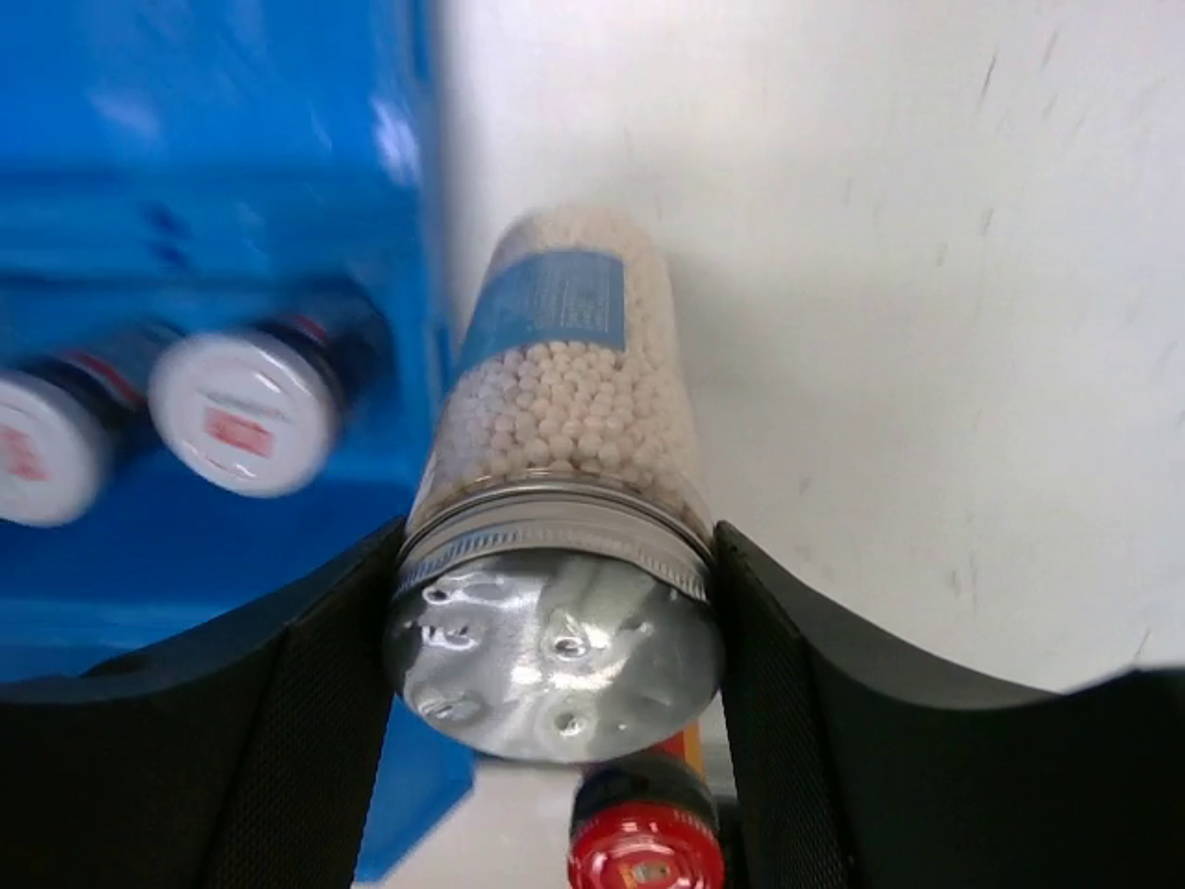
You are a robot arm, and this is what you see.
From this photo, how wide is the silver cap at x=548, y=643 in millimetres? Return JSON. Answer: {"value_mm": 50}
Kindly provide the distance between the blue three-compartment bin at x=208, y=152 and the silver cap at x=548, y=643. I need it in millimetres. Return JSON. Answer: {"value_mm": 305}
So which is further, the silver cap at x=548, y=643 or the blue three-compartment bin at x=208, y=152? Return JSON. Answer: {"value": "blue three-compartment bin"}
